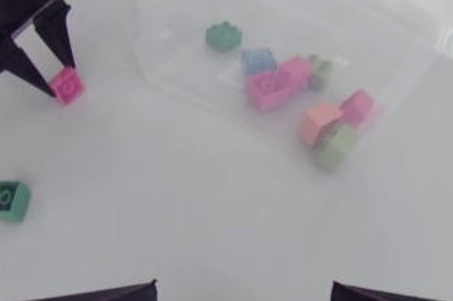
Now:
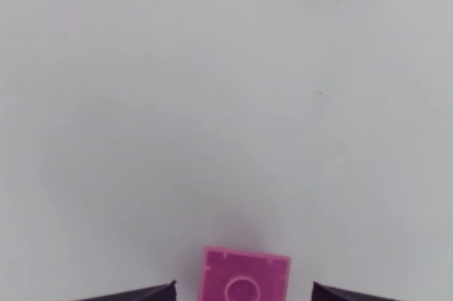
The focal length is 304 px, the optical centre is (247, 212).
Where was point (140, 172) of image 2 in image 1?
[191, 291]
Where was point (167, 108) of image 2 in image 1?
[212, 253]
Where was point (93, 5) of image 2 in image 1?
[163, 153]
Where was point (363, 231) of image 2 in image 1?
out of view
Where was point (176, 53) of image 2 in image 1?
[221, 214]
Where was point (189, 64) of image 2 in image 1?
[229, 224]
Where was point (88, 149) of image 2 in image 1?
[156, 268]
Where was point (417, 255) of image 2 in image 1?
out of view
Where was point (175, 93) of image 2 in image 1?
[218, 244]
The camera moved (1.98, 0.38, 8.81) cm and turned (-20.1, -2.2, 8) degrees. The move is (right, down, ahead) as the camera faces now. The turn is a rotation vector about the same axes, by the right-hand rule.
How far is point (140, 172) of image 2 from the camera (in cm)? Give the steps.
Same point in image 1: (191, 291)
Lens distortion: too large to triangulate
Depth ≈ 13.2 cm
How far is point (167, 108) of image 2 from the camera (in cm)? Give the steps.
Same point in image 1: (212, 253)
Lens distortion: too large to triangulate
Depth ≈ 13.5 cm
